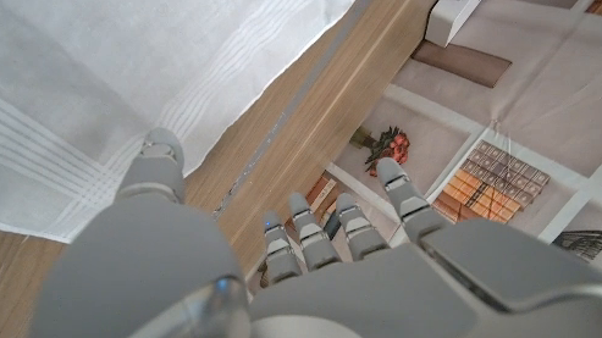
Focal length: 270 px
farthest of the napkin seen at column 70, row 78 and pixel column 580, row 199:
Pixel column 580, row 199.
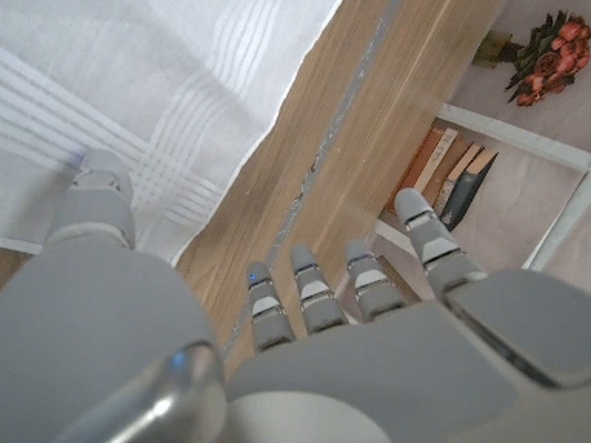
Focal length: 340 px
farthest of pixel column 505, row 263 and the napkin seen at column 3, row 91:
Pixel column 505, row 263.
